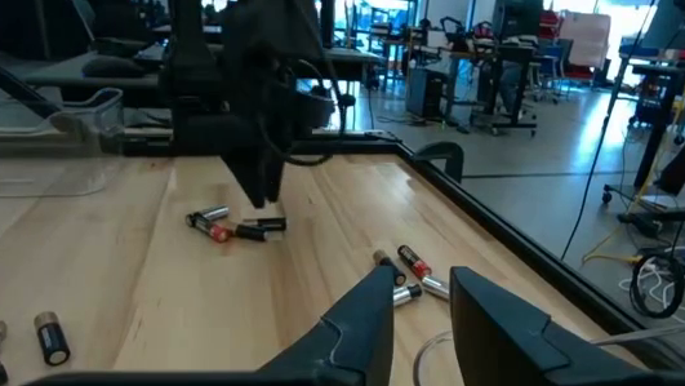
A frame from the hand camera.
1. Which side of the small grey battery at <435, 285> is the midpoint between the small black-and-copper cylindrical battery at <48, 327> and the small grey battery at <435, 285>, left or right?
left
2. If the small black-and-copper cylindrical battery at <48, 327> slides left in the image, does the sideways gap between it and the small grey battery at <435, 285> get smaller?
no
